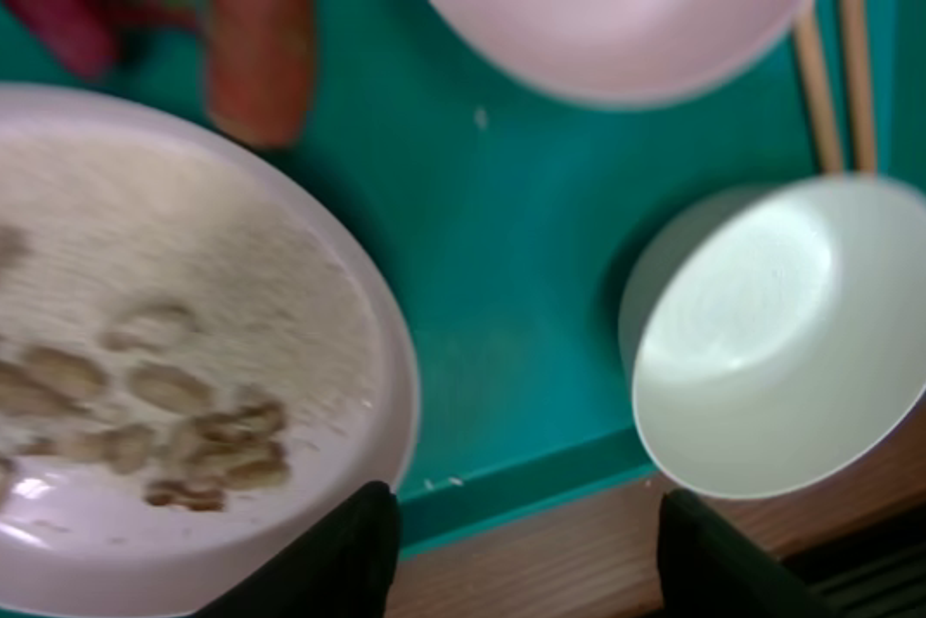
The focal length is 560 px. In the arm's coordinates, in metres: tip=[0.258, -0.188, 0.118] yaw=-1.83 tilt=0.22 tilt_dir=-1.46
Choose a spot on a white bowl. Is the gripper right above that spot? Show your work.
White bowl: at (791, 305)
Going straight down, the gripper lands at: (460, 287)
Gap right in the image ≈ 0.137 m
Gap up in the image ≈ -0.016 m
Image right, in the arm's axes = (cos(yaw), sin(yaw)) = (cos(-1.83), sin(-1.83)) = (-0.256, -0.967)
Image up, in the arm's axes = (-sin(yaw), cos(yaw)) = (0.967, -0.256)
Move = gap right × image right + gap up × image up = 0.137 × (-0.256, -0.967) + (-0.016) × (0.967, -0.256) = (-0.051, -0.128) m
Goal = tip + move = (0.258, -0.188) + (-0.051, -0.128) = (0.207, -0.316) m
Length of the move = √((-0.051)² + (-0.128)²) = 0.138 m
Lined up (within 0.02 m)? 0.138 ≥ 0.02, so no
